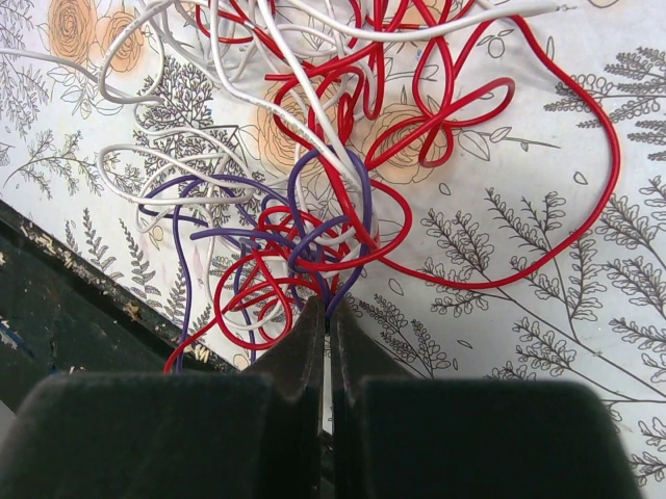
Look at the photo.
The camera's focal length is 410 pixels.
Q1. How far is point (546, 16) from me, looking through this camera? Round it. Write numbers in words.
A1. eleven centimetres

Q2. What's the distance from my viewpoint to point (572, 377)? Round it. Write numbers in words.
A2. twelve centimetres

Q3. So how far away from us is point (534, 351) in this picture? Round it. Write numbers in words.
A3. twelve centimetres

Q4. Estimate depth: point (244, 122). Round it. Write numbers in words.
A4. sixteen centimetres

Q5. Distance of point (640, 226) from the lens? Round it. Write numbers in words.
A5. eleven centimetres

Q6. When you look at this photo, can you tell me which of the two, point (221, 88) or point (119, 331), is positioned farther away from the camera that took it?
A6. point (119, 331)

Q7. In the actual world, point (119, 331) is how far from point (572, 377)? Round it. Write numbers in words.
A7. twenty-two centimetres

